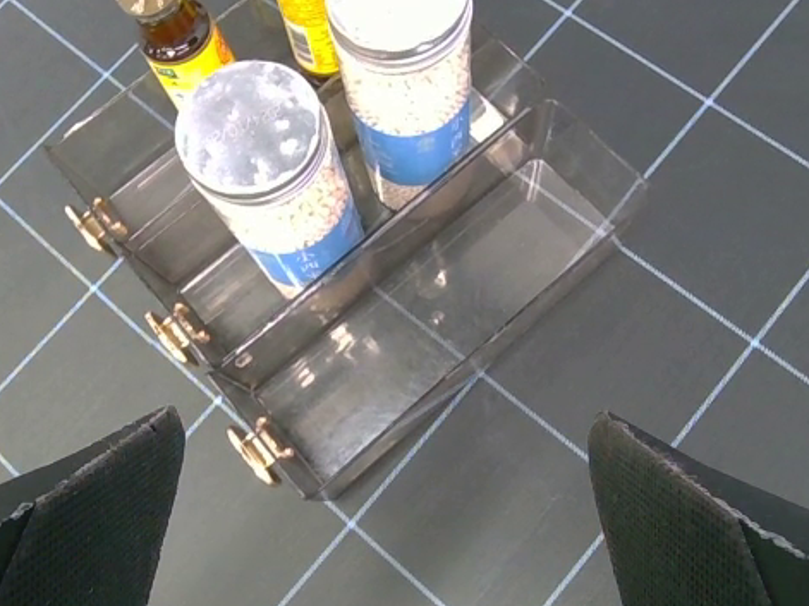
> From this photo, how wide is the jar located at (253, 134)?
Looks like 5.6 cm.
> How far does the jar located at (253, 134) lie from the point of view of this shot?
The depth is 25.0 cm.
